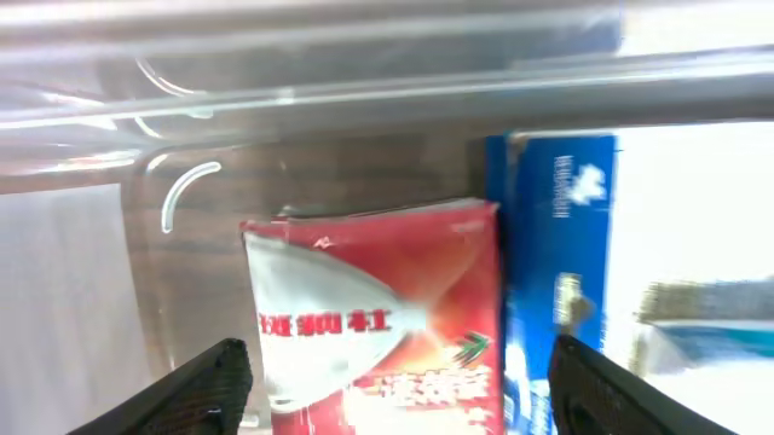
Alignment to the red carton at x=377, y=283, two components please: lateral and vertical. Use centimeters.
0.2 to the left, 1.3 up

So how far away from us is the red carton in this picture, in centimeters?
10.1

